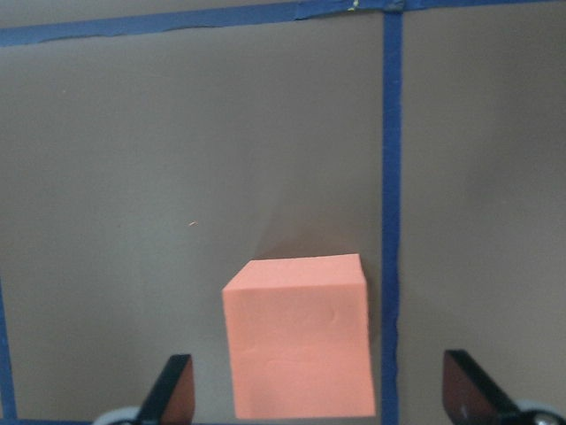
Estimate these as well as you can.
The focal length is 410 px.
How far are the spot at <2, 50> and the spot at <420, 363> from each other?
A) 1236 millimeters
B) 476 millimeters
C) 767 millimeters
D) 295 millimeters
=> D
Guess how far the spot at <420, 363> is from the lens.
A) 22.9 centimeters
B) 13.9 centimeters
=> A
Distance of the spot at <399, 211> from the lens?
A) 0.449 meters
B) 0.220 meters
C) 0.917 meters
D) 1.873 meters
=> B
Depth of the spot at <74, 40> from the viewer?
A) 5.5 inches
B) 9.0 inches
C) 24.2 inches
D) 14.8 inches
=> B
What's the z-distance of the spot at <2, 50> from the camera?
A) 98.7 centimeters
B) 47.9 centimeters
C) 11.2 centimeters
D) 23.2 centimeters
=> D
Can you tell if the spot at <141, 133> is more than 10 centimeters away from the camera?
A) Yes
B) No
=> A
